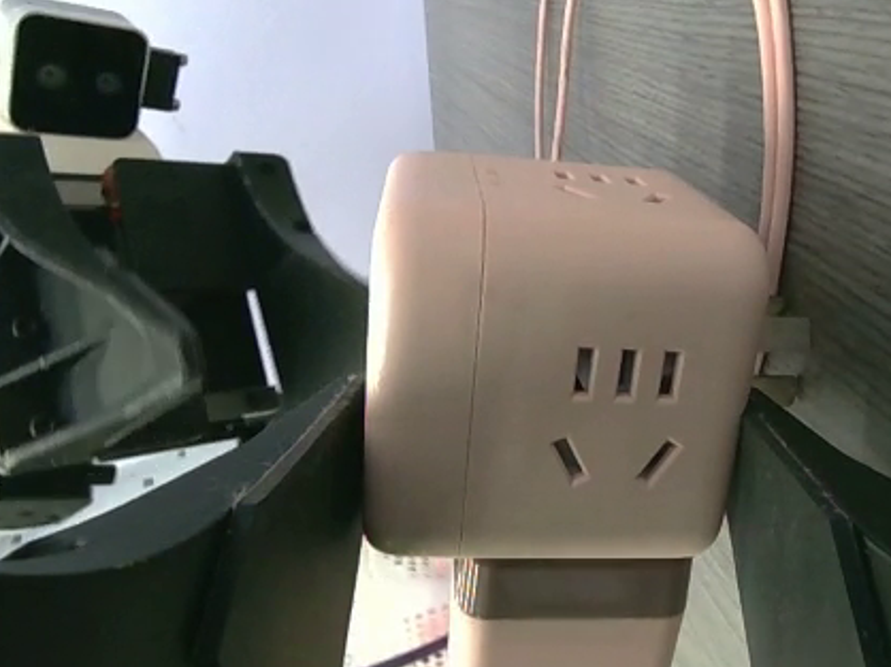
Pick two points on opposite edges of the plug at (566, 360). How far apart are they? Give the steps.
True span ≈ 5.5 cm
Edge pixels: (369, 350), (752, 370)
Span in pixels = √((752 − 369)² + (370 − 350)²) = 384 px
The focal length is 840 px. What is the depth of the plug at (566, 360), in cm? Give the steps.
Distance from the camera = focal length × true span ÷ span in pixels = 840 × 5.5 ÷ 384 = 12.0 cm
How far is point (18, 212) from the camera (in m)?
0.23
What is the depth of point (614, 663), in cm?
14.8
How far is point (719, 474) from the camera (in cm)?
12.7
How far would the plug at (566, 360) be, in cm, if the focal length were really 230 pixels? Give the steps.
Distance from the camera = focal length × true span ÷ span in pixels = 230 × 5.5 ÷ 384 = 3.3 cm
